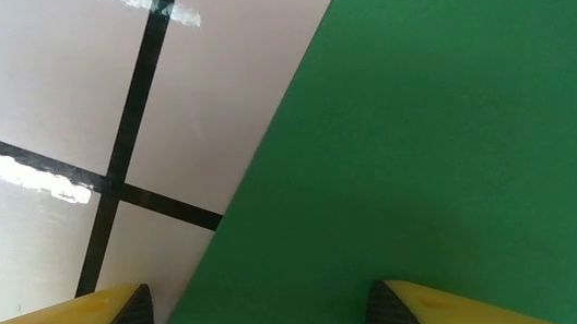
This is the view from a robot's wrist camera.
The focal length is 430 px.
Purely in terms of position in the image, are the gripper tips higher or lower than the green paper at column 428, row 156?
The gripper tips are lower in the image.

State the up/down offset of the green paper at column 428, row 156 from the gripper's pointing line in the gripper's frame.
From the hand camera's perspective, the green paper is offset from the gripper centerline by 33 mm up.

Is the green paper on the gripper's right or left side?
The side of the gripper that the green paper is on is the right.

